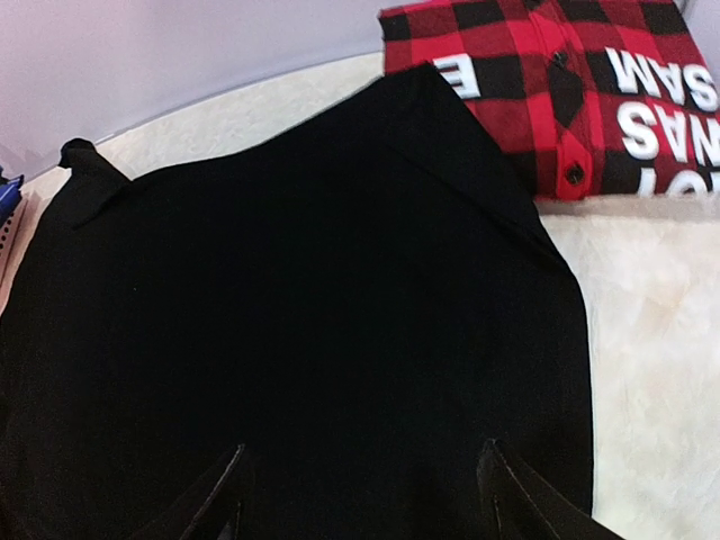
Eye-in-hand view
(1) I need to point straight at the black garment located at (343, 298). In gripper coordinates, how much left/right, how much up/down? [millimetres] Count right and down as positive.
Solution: [-13, 47]
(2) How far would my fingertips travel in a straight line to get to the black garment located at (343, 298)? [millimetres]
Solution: 185
